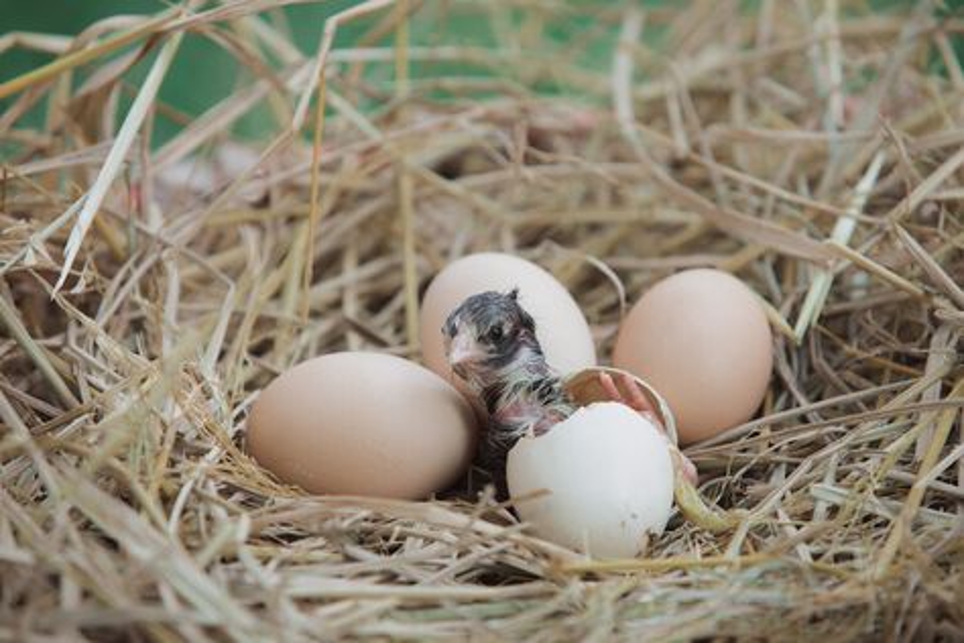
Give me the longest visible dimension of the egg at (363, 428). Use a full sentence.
The physical length of the egg at (363, 428) comes to roughly 0.055 m.
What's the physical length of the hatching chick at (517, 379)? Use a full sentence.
Measured end to end, the hatching chick at (517, 379) is approximately 0.073 m.
